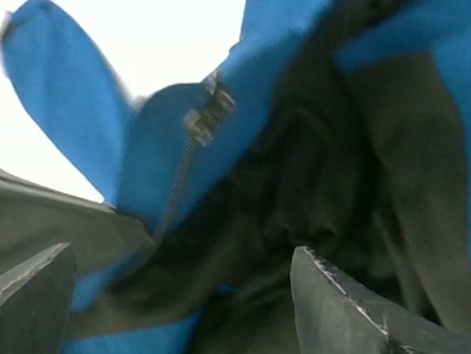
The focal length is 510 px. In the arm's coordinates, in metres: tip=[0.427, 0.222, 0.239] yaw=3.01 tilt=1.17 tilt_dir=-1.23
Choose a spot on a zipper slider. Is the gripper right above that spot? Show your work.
Zipper slider: pixel (209, 113)
Where the gripper would land: (400, 250)
Offset right in the picture ≈ -0.011 m
Offset up in the picture ≈ 0.048 m
Picture right, in the arm's axes = (cos(yaw), sin(yaw)) = (cos(3.01), sin(3.01)) = (-0.991, 0.131)
Picture up, in the arm's axes = (-sin(yaw), cos(yaw)) = (-0.131, -0.991)
Move = offset right · picture right + offset up · picture up = -0.011 · (-0.991, 0.131) + 0.048 · (-0.131, -0.991) = (0.005, -0.049) m
Target = tip + move = (0.427, 0.222) + (0.005, -0.049) = (0.432, 0.173) m
Distance to move = √(0.005² + (-0.049)²) = 0.049 m
Lined up (within 0.02 m)? 0.049 ≥ 0.02, so no
